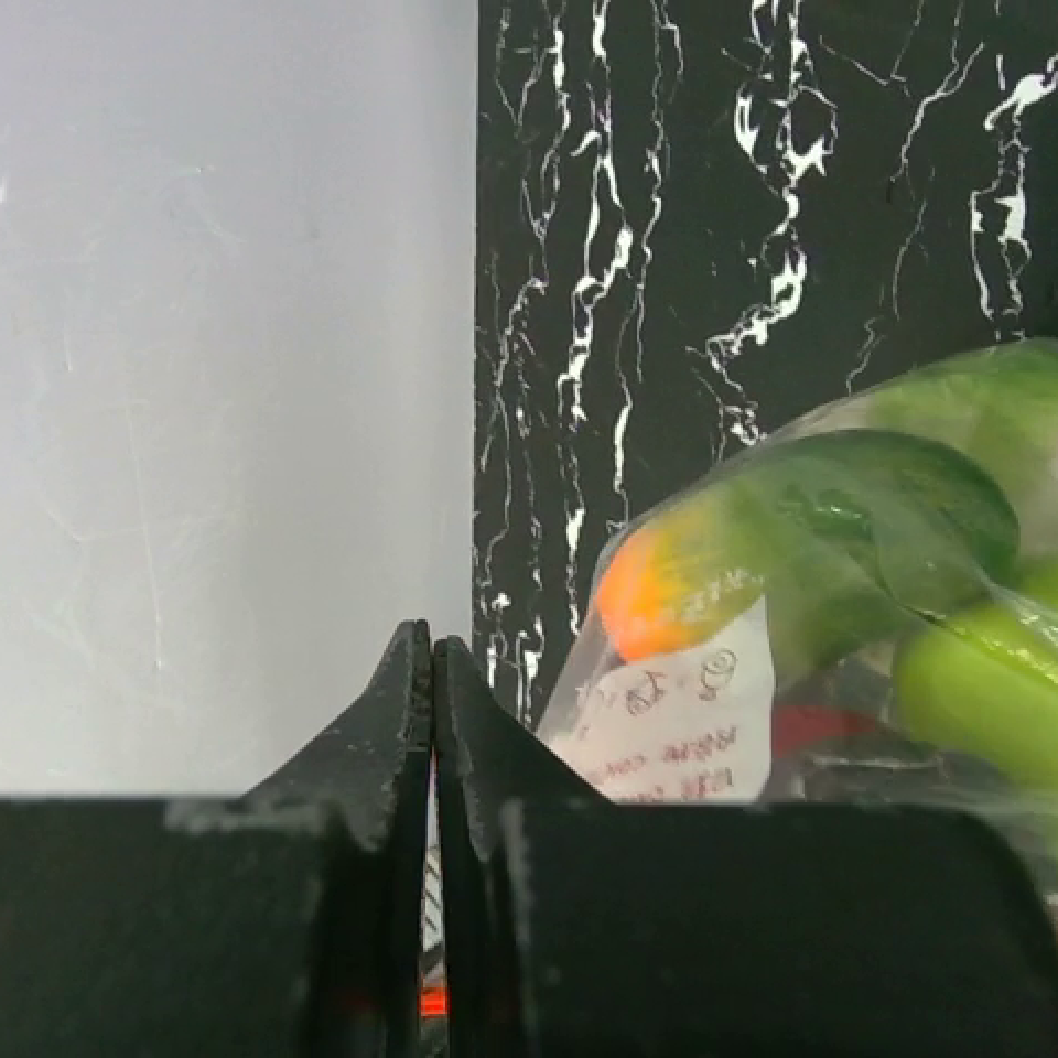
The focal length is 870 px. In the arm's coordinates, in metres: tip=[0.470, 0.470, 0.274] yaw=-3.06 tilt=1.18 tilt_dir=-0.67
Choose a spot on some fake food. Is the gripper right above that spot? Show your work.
Fake food: at (876, 530)
Where the gripper would land: (878, 567)
Gap right in the image ≈ -0.006 m
Gap up in the image ≈ 0.008 m
Image right, in the arm's axes = (cos(yaw), sin(yaw)) = (cos(-3.06), sin(-3.06)) = (-0.997, -0.082)
Image up, in the arm's axes = (-sin(yaw), cos(yaw)) = (0.082, -0.997)
Move = gap right × image right + gap up × image up = -0.006 × (-0.997, -0.082) + 0.008 × (0.082, -0.997) = (0.007, -0.007) m
Goal = tip + move = (0.470, 0.470) + (0.007, -0.007) = (0.477, 0.463) m
Length of the move = √(0.007² + (-0.007)²) = 0.010 m
Lined up (within 0.02 m)? 0.010 < 0.02, so yes
